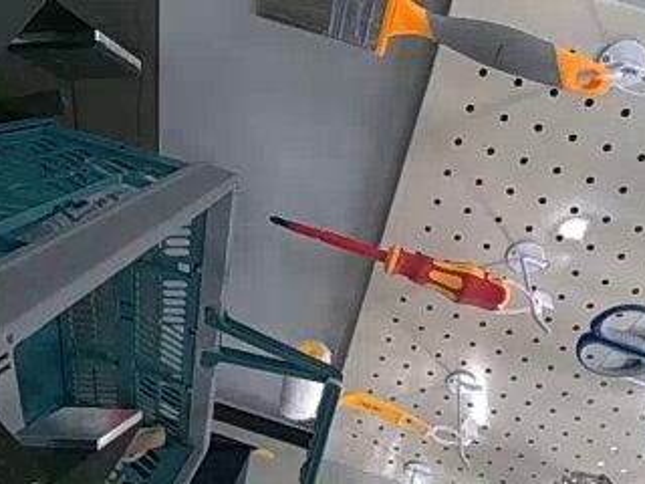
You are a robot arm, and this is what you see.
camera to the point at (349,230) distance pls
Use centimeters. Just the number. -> 46.2
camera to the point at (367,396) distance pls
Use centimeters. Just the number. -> 44.5
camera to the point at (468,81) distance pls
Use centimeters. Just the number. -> 34.4
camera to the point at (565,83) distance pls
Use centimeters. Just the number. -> 25.3
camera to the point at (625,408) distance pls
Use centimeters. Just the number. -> 44.4
